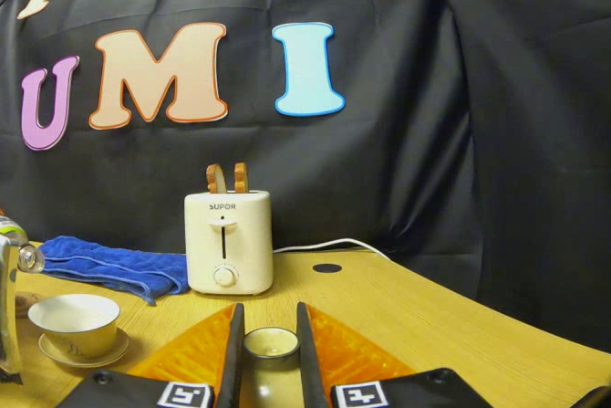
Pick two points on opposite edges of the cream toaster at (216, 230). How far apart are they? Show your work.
Physical size ~ 13.5 cm
Edges: (184, 230), (271, 230)
Size in the image = 271 - 184 = 87 px
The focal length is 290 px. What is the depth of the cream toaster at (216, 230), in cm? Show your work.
Depth = focal length * physical size / size in the image = 290 * 13.5 / 87 = 45.0 cm
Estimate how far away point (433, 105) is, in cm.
68.5
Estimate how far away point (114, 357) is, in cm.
19.5
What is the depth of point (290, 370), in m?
0.095
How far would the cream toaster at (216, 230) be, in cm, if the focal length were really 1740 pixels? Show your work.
Depth = focal length * physical size / size in the image = 1740 * 13.5 / 87 = 270.0 cm
